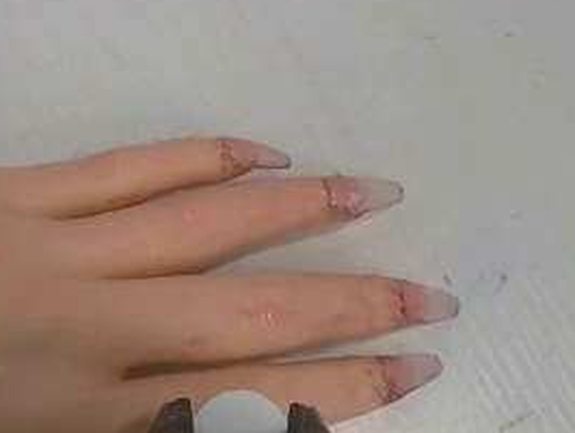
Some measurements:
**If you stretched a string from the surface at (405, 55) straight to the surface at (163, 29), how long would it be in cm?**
around 6.5 cm

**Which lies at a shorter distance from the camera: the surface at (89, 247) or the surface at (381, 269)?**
the surface at (89, 247)

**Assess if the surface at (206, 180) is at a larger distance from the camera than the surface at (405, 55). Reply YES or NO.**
NO

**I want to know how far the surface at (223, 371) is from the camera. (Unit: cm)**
around 17.1 cm

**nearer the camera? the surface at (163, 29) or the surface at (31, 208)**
the surface at (31, 208)

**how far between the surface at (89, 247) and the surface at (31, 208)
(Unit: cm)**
around 1.4 cm

